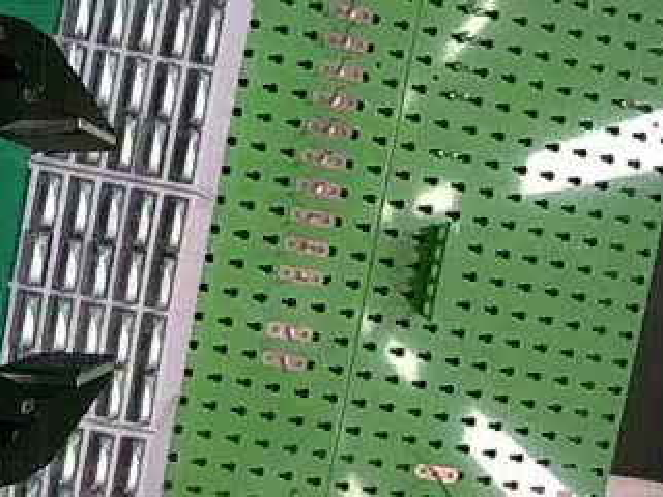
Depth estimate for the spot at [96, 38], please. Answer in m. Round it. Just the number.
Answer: 0.57
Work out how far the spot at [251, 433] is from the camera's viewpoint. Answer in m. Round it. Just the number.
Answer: 0.75
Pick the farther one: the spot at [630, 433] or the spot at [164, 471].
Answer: spot at [630, 433]
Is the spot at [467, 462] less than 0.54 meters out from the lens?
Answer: no
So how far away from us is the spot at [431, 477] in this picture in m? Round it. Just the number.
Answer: 0.78
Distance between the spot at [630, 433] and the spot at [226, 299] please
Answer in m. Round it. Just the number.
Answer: 1.15
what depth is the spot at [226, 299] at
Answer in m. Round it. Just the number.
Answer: 0.75
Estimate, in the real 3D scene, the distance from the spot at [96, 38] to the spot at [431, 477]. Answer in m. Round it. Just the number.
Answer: 0.86
